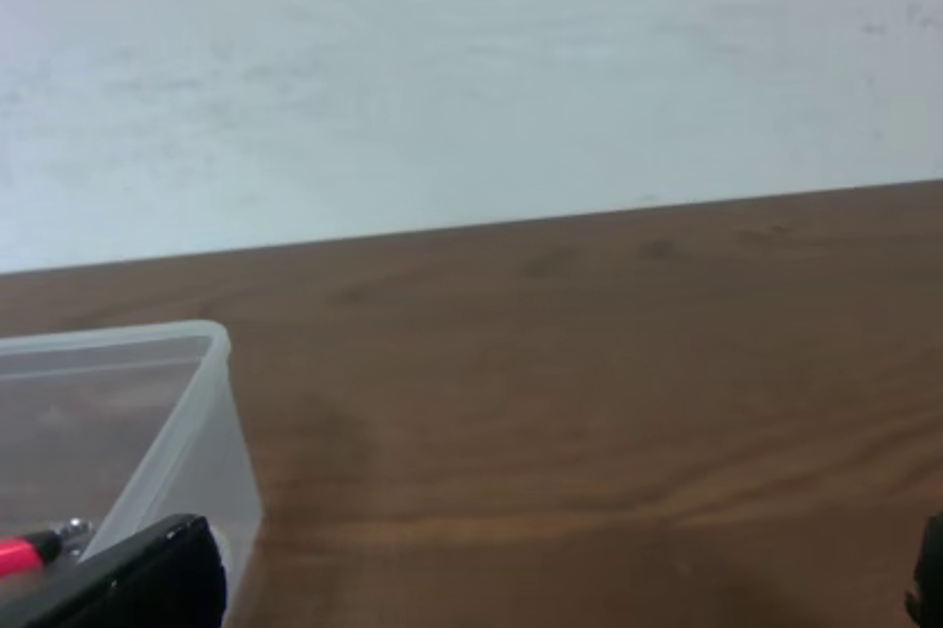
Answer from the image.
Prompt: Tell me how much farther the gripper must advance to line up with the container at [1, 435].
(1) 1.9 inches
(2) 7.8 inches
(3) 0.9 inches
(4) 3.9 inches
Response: 2

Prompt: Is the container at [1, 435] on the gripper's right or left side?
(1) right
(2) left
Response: 2

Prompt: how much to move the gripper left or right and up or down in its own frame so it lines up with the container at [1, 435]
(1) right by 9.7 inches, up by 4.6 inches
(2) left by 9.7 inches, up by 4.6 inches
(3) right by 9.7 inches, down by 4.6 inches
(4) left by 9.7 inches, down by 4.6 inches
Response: 4

